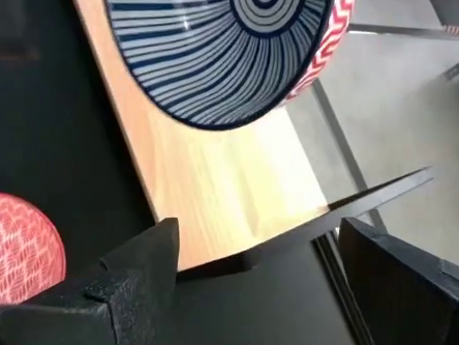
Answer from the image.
So how far away from us is the bowl @ [224, 52] in this picture?

About 17.5 cm.

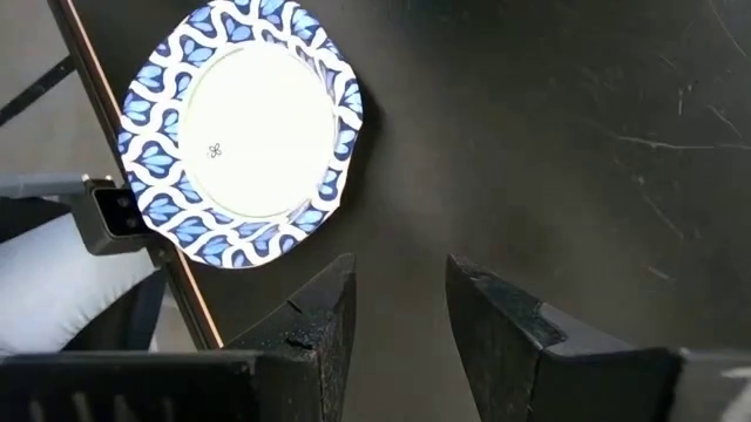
So how far away from us is the white blue-rimmed bowl @ [225, 239] in this picture?

About 26.6 cm.

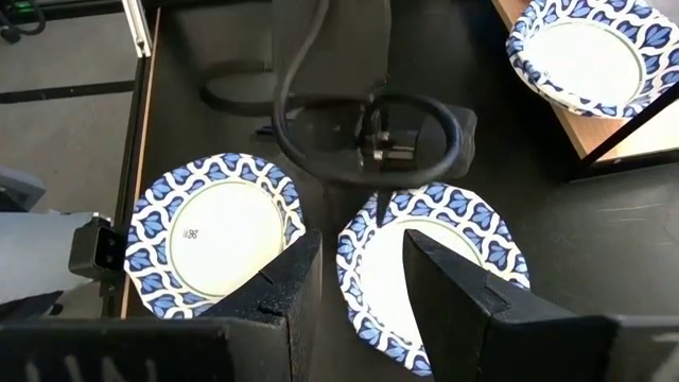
So how far away from us is the shelf board @ [588, 131] in this picture?

About 39.3 cm.

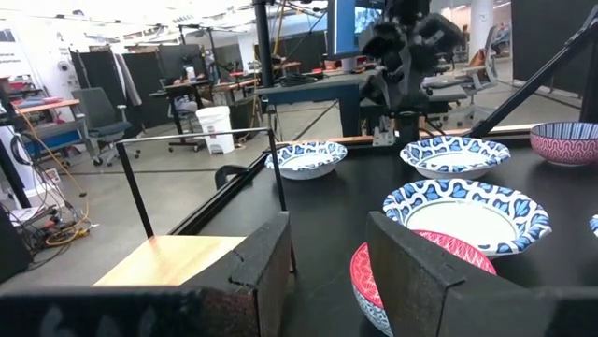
So how far away from us is the black frame rail @ [148, 230] in this picture?

About 41.5 cm.

